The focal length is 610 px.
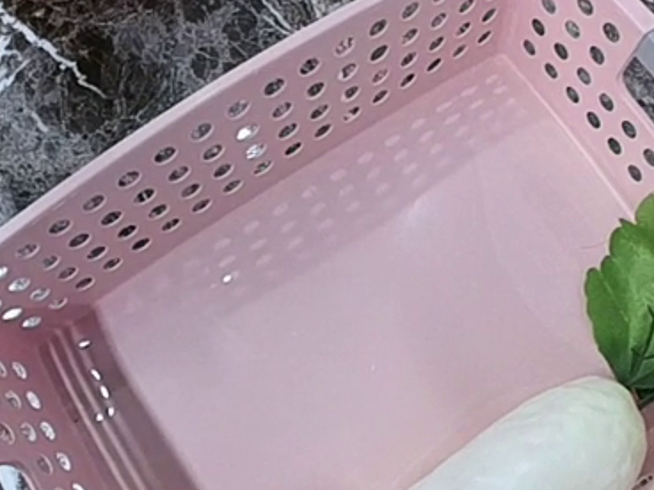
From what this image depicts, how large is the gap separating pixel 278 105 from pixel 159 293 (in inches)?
3.92

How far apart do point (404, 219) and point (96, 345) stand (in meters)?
0.146

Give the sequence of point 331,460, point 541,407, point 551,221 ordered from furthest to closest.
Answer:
point 551,221 → point 331,460 → point 541,407

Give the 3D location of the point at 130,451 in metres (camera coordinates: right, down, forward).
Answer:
(-0.084, 0.088, 0.241)

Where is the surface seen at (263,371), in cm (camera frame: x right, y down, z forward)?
(-2.6, 5.3, 24.7)

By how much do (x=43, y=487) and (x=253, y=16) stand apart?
0.800ft

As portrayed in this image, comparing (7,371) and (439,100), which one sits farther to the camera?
(439,100)

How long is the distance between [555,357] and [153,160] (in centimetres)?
17.7

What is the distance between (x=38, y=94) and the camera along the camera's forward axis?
29.8 cm

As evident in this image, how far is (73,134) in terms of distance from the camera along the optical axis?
11.36 inches

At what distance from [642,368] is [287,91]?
0.177 meters

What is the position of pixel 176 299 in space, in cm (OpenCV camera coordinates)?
(-6.5, 2.3, 25.8)

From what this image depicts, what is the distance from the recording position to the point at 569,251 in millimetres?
255

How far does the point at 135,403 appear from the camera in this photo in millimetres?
246

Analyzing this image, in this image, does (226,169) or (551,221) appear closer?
(226,169)

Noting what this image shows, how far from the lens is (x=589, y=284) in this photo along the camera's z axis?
24.8 centimetres

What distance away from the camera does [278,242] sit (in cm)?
26.3

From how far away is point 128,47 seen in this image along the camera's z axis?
0.990 ft

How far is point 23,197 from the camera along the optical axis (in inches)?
11.03

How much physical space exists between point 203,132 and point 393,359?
0.386 feet

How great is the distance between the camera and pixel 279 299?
25.6 centimetres

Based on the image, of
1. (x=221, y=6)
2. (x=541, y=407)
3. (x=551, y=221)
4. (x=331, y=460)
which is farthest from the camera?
(x=221, y=6)

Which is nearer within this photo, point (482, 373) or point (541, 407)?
point (541, 407)
